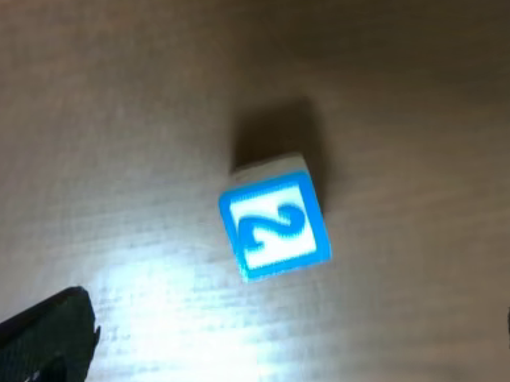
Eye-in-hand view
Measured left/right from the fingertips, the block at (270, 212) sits 8 millimetres left.
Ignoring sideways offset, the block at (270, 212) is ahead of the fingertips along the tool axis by 42 millimetres.
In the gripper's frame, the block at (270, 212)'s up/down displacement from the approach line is 2 millimetres up.
